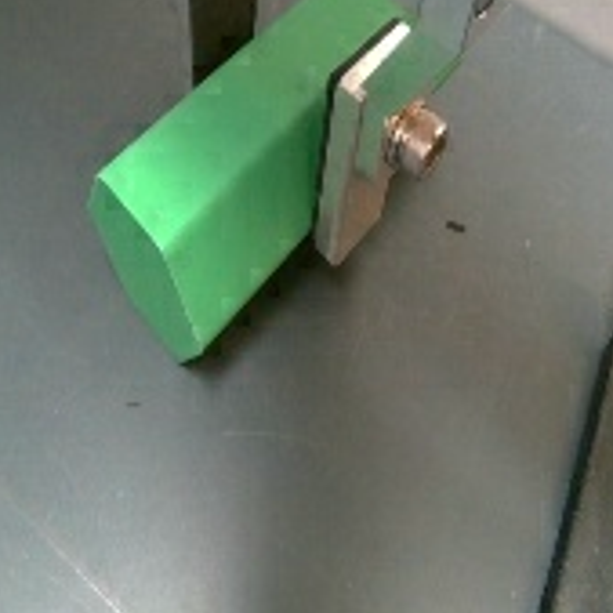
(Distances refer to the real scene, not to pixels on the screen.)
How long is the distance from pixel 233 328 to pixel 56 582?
59mm

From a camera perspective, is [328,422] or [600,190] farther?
[600,190]

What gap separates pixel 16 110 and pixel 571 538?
171 millimetres

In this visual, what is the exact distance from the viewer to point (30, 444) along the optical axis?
0.126 meters

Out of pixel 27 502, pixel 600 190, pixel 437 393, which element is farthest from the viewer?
pixel 600 190

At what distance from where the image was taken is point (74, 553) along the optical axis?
0.118 m

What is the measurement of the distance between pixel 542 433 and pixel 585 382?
17mm

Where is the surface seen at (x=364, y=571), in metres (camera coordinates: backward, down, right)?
(-0.123, 0.042, 0.012)

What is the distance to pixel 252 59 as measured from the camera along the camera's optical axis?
0.140 metres

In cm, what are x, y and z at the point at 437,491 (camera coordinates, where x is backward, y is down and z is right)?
(-13.2, 3.1, 2.9)

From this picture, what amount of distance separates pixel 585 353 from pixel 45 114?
0.160 m

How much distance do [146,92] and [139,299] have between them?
0.061 m

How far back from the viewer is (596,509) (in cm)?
12.7

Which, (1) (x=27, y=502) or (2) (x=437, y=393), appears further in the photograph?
(2) (x=437, y=393)

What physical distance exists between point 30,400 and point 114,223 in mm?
38

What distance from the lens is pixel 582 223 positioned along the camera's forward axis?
0.549 ft

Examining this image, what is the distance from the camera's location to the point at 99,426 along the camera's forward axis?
0.129m

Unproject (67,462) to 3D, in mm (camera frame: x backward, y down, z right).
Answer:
(-125, 27, -55)

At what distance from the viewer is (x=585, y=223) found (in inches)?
6.59

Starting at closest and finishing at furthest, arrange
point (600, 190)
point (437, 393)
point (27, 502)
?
point (27, 502), point (437, 393), point (600, 190)

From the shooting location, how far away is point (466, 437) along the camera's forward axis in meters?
0.138

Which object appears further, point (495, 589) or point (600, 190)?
point (600, 190)

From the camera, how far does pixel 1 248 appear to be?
0.146m
